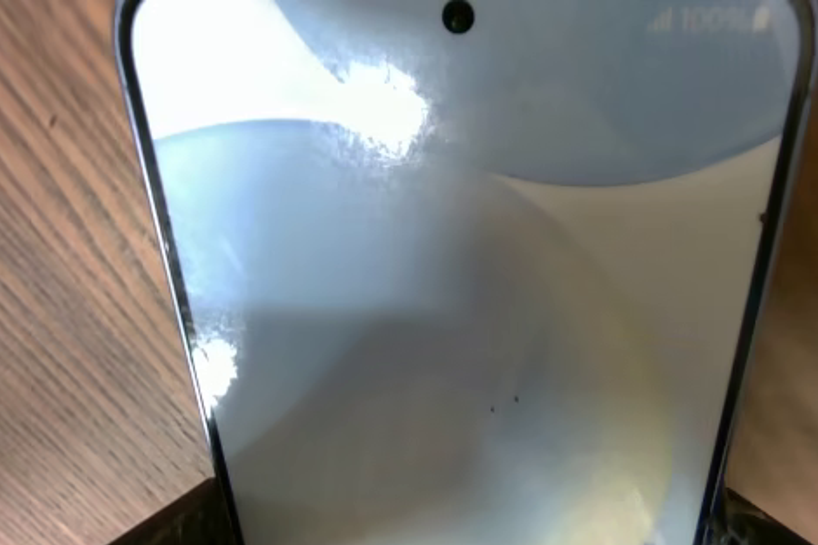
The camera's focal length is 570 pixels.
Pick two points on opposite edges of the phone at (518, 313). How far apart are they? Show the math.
True span ≈ 7.5 cm
Endpoints: (178, 313), (757, 313)
Apparent span = 757 - 178 = 579 px
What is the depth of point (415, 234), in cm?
6.9
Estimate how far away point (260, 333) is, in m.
0.075
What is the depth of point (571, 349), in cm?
7.4
